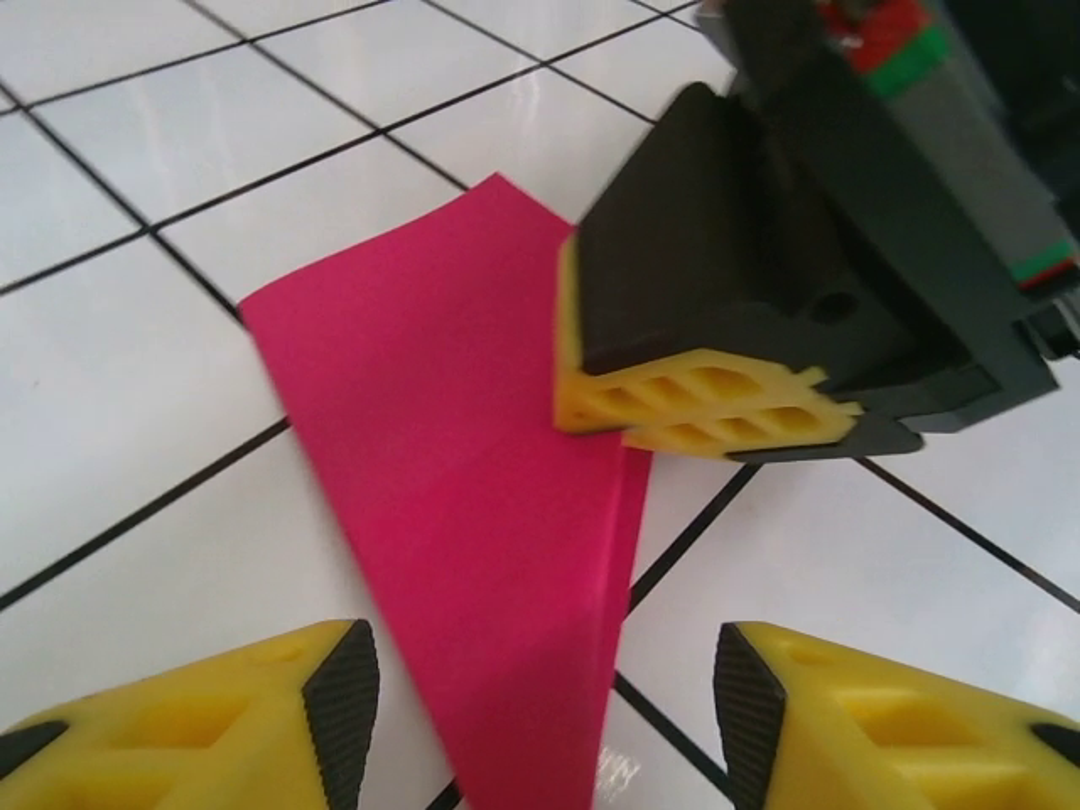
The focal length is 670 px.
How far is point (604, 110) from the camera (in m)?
0.304
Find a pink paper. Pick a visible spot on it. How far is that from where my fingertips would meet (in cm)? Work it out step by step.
Where the fingertips would meet: at (546, 652), depth ≈ 9.4 cm
Pink paper: at (490, 523), depth ≈ 16.1 cm
Ahead = object depth − fingertip depth = 16.1 − 9.4 = 6.7 cm
Right of the fingertips ≈ -1.3 cm
Down from the fingertips ≈ -0.7 cm
Distance = √(ahead² + right² + down²) = √(6.7² + (-1.3)² + (-0.7)²) = 6.9 cm
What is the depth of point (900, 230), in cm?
7.3
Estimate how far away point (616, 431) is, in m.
0.145
